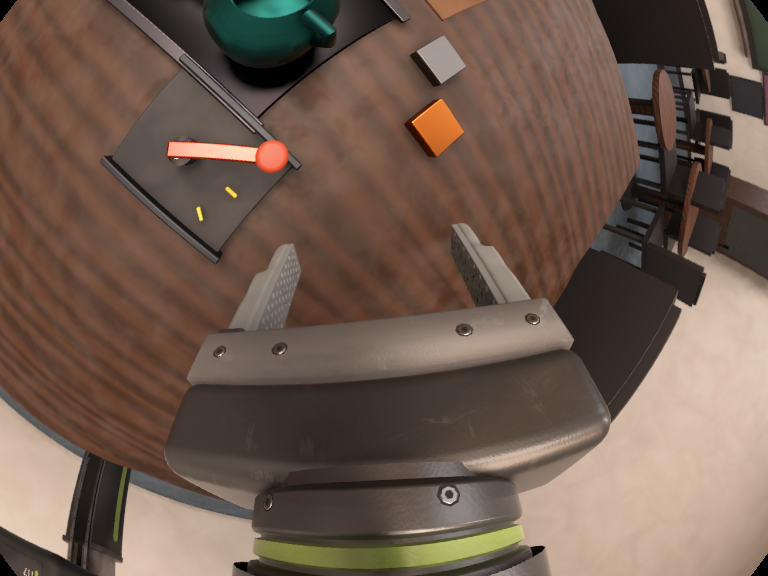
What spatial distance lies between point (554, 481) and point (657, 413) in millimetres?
1439

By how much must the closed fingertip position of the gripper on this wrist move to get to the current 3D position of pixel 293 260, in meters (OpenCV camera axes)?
(-0.045, 0.008, -0.008)

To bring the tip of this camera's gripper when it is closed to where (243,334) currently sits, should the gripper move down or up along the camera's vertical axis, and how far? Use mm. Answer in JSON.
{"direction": "down", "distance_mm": 38}

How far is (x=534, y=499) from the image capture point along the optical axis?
2266 millimetres

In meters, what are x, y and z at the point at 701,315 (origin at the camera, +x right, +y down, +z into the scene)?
(4.020, 0.348, 1.890)

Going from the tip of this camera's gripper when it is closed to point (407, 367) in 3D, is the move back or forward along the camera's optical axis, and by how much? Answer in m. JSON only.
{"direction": "back", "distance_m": 0.098}

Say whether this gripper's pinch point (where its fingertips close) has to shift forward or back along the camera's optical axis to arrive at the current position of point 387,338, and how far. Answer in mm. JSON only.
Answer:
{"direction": "back", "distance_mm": 89}

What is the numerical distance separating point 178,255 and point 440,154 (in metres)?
0.301

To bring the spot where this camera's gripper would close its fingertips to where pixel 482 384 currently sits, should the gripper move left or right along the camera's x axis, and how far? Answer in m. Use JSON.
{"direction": "right", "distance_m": 0.028}

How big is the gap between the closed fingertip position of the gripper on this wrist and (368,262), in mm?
164

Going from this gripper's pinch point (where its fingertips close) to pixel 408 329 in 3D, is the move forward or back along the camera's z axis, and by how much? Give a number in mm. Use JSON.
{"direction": "back", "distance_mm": 88}

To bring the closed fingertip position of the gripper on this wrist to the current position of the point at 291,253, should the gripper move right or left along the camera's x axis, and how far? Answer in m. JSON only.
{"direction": "left", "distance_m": 0.046}

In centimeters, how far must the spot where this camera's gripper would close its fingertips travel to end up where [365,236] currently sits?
15.3

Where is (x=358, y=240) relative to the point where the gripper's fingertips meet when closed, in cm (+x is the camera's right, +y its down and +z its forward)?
(-2.2, -2.9, 14.8)

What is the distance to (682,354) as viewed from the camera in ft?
6.310

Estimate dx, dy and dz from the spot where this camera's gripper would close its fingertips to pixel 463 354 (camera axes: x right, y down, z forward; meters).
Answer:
(0.026, 0.040, -0.097)

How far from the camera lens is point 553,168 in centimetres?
37.5

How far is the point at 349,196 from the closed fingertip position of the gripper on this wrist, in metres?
0.146

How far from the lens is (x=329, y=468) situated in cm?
4.2

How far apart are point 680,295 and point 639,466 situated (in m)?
2.004
